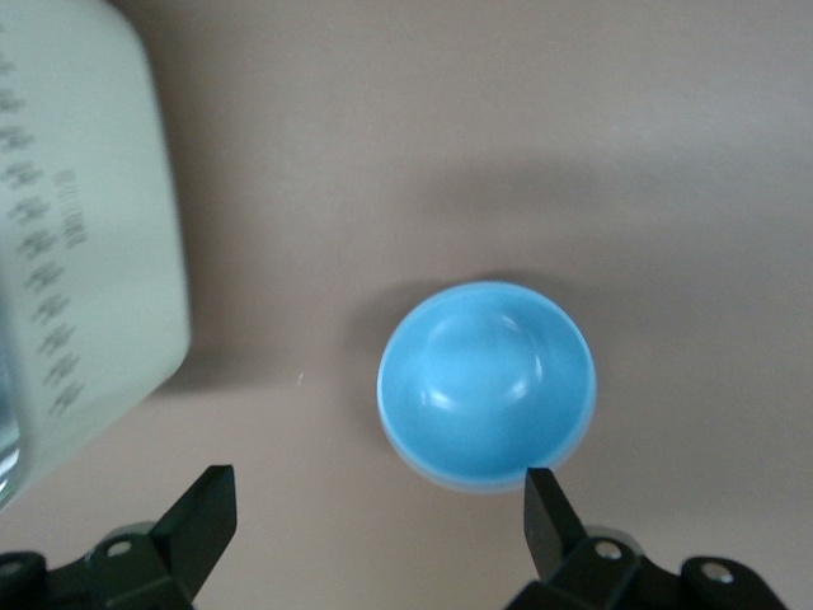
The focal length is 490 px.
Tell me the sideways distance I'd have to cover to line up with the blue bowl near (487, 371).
Approximately 6.4 cm right.
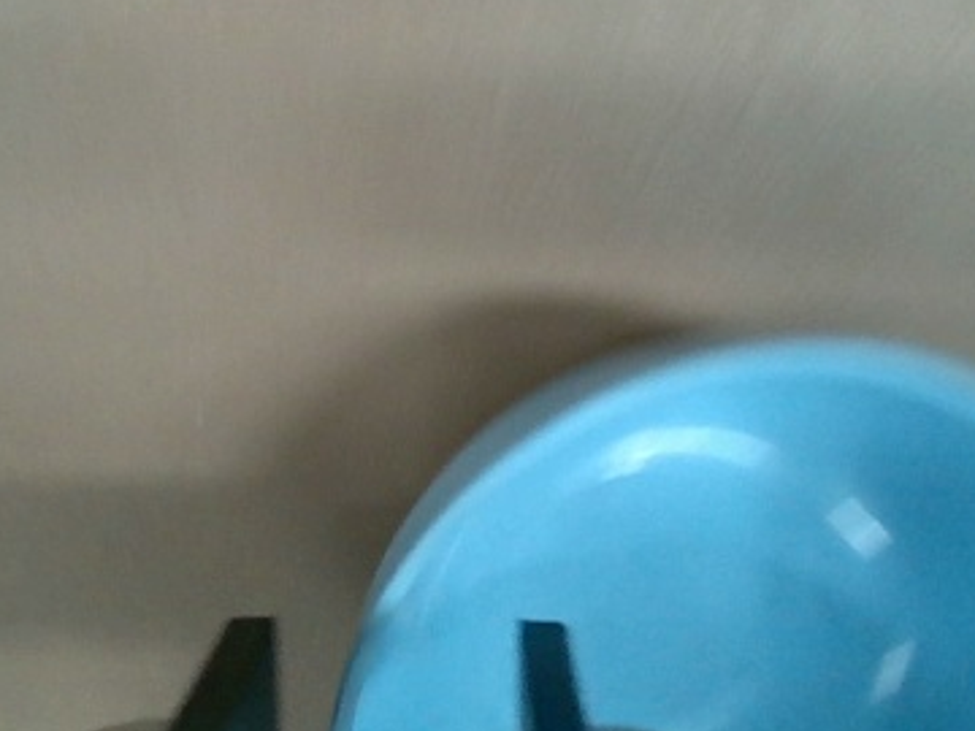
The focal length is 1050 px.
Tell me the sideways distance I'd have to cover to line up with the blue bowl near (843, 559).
Approximately 8.3 cm right.
